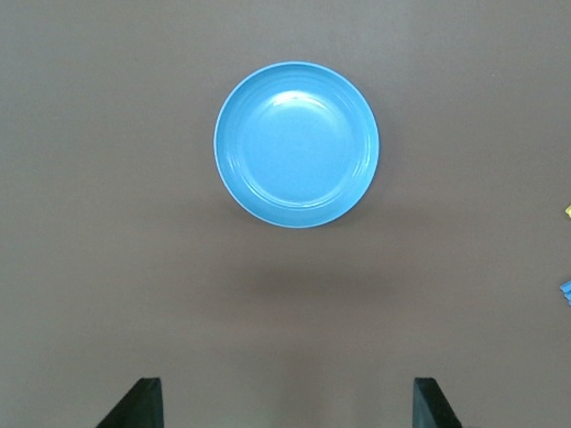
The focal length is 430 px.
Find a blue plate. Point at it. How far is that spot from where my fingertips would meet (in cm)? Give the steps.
Where the fingertips would meet: at (289, 387), depth ~ 16.4 cm
Blue plate: at (296, 132), depth ~ 52.3 cm
Ahead = object depth - fingertip depth = 52.3 - 16.4 = 35.9 cm
Right of the fingertips ~ -1.3 cm
Down from the fingertips ~ -17.7 cm
Total distance = sqrt(ahead**2 + right**2 + down**2) = sqrt(35.9**2 + (-1.3)**2 + (-17.7)**2) = 40.0 cm
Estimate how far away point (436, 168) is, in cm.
53.6
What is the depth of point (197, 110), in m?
0.52
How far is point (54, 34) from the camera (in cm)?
50.5
